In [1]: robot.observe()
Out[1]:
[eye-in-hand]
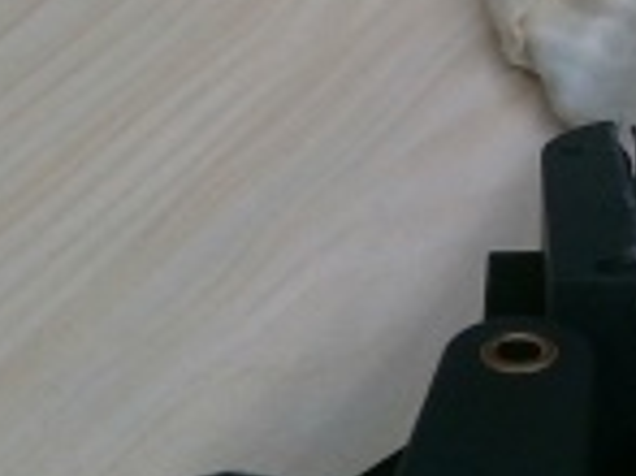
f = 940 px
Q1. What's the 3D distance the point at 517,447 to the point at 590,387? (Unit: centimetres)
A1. 0.9 centimeters.

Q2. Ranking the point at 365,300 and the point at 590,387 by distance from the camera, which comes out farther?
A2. The point at 365,300.

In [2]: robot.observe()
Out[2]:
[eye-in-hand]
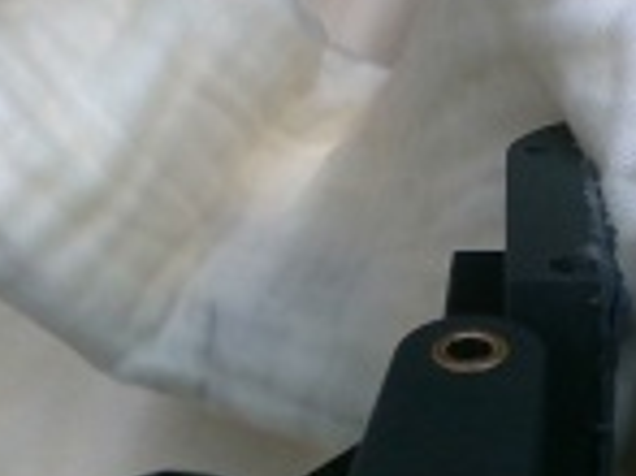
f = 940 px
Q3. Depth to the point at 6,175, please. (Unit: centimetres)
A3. 15.9 centimeters.

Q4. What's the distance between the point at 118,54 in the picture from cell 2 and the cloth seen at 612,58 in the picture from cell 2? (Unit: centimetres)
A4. 9.6 centimeters.

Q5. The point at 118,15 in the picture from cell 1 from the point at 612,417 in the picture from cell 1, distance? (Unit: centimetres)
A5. 18.4 centimeters.

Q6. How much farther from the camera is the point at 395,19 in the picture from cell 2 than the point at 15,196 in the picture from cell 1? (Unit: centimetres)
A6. 5.6 centimeters.

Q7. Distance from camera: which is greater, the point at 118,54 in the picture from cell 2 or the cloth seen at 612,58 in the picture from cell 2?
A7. The point at 118,54 in the picture from cell 2.

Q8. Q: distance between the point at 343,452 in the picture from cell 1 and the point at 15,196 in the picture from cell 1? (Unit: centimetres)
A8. 8.9 centimeters.

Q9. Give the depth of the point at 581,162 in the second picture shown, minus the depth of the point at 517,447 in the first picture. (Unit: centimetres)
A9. 3.1 centimeters.

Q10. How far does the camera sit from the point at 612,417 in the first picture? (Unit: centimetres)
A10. 8.0 centimeters.

